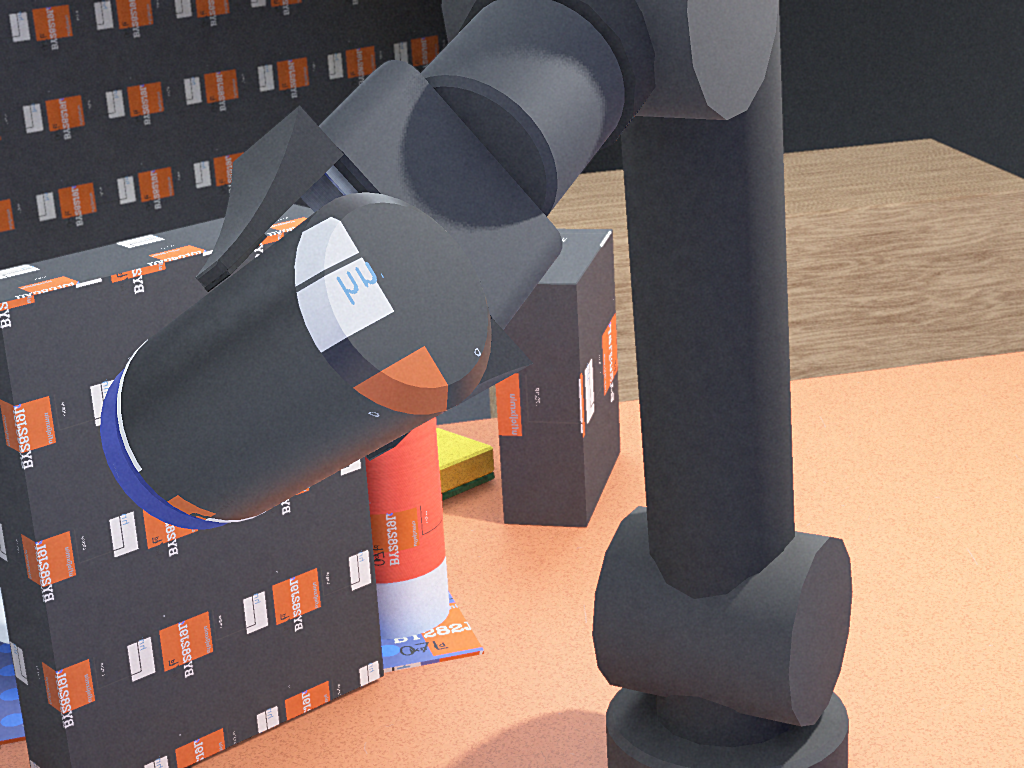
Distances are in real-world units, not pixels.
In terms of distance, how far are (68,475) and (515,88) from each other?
394 mm

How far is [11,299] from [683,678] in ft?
1.288

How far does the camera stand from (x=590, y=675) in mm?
1078

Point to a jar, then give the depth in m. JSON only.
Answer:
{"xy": [298, 365], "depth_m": 0.498}

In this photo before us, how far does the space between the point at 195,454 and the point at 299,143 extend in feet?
0.353

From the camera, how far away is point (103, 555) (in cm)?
92.9

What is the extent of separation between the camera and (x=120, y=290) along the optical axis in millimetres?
901

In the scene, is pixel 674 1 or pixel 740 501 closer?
pixel 674 1

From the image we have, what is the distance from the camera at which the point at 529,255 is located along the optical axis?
0.628 metres

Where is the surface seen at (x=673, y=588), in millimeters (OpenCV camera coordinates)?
(84, 106, 906)

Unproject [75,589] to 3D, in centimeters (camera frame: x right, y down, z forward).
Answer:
(-23.0, 10.9, 92.2)

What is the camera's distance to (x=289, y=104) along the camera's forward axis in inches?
181.96

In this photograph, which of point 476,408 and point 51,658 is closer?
point 51,658

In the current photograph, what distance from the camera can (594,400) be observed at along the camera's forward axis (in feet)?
4.269

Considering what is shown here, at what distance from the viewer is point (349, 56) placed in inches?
185.27

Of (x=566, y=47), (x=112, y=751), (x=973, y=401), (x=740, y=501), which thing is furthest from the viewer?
(x=973, y=401)

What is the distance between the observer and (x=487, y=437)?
146.9 cm

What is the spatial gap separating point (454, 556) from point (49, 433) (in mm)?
420
